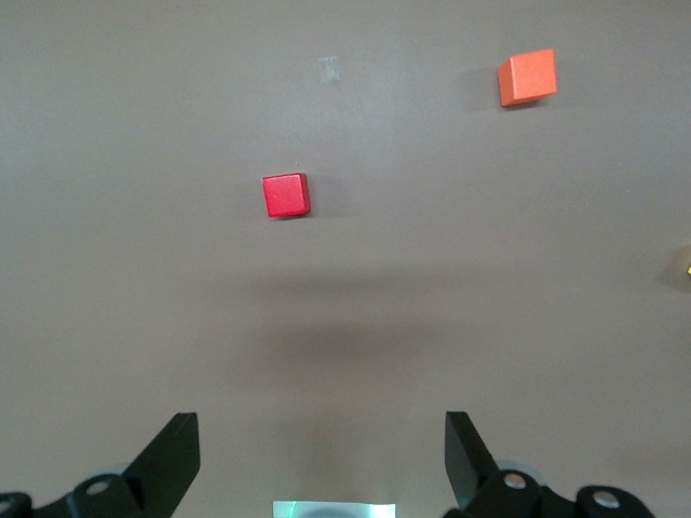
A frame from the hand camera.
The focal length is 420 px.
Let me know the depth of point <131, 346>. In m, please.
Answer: ~0.614 metres
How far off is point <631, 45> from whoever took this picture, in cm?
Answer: ~51.2 centimetres
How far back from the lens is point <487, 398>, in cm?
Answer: ~61.5 centimetres
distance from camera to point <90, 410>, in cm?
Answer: ~63.8 centimetres
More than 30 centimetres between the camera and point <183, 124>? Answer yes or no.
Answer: Yes
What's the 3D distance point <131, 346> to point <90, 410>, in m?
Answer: ~0.131 metres
